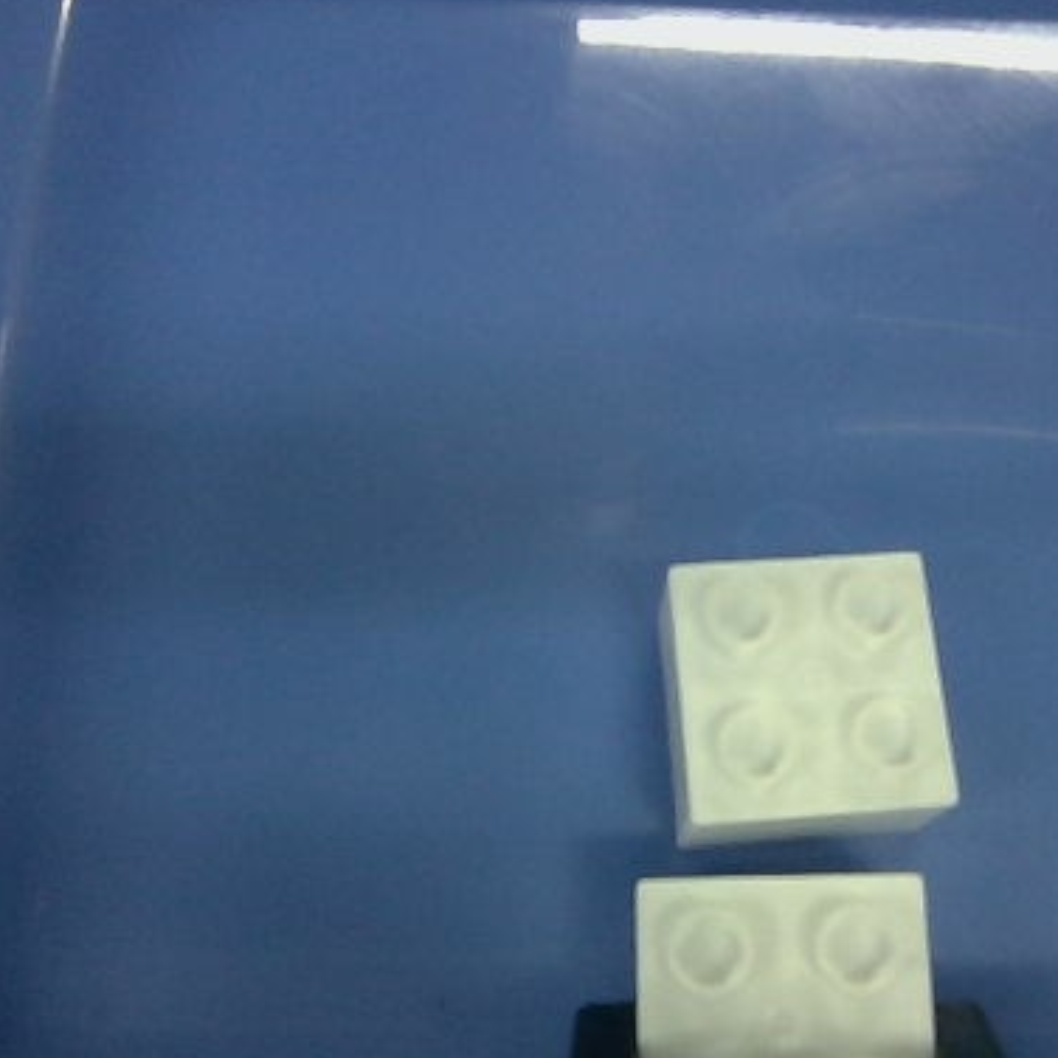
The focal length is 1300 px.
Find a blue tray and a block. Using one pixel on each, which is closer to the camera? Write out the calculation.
Blue tray: at (285, 327), depth ≈ 18.6 cm
Block: at (786, 989), depth ≈ 14.4 cm
Compare the depths: 14.4 < 18.6
Answer: block
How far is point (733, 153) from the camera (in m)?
0.20
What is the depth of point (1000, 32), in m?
0.21
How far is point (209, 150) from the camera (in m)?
0.20
